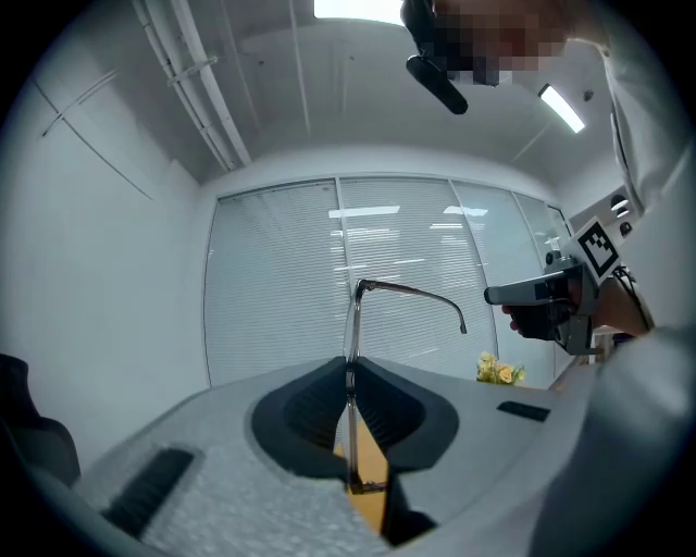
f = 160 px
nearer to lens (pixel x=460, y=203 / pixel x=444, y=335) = pixel x=444, y=335
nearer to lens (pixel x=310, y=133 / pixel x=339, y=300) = pixel x=339, y=300
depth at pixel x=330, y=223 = 113 centimeters
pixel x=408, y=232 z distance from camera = 114 centimeters
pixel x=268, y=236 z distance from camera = 108 centimeters
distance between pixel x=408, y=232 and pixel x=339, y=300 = 70 centimeters
